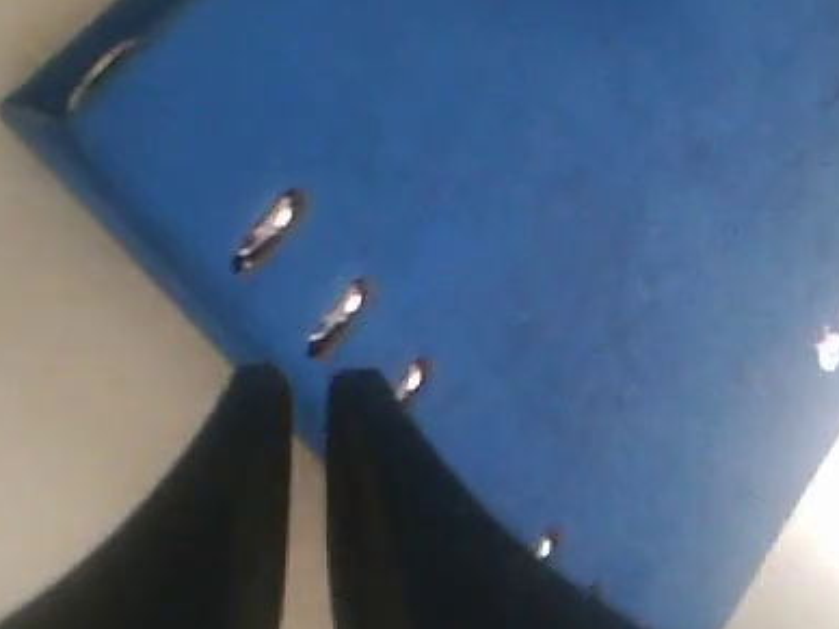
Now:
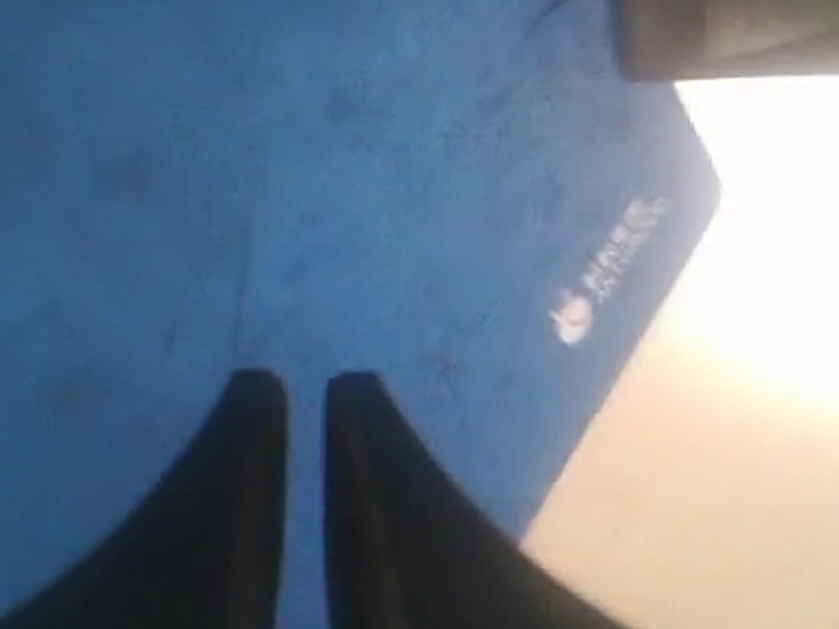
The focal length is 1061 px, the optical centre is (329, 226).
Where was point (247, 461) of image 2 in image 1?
on the gripper
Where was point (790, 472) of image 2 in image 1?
out of view
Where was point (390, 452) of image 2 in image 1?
on the gripper
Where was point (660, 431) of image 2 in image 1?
[823, 548]
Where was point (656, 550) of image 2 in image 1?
out of view
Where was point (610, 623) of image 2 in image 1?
on the gripper
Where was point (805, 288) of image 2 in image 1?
out of view
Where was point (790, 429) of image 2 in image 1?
out of view
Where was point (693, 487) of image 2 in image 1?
out of view
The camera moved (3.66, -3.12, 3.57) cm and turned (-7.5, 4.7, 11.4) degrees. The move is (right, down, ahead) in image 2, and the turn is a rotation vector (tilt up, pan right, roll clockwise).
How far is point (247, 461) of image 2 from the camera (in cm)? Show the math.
Same point in image 1: it moves with the camera, so can't triangulate
Depth by eye ~ 9.6 cm
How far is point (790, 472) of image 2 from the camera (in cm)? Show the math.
Same point in image 1: out of view, so can't triangulate
Depth by eye ~ 33.8 cm
